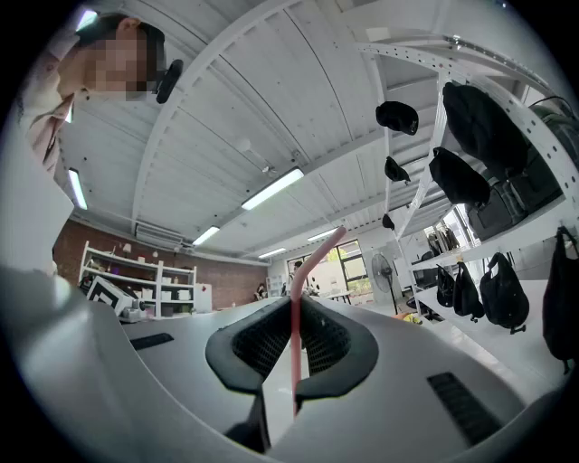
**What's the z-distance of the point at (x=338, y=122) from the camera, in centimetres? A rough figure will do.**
153 cm

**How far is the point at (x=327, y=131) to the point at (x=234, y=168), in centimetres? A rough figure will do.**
152 cm

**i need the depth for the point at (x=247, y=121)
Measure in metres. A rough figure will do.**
1.38 m

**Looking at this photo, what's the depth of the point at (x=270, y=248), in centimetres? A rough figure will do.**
497 cm

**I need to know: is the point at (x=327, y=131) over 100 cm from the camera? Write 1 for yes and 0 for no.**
1

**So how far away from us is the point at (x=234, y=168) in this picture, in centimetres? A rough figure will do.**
198 cm

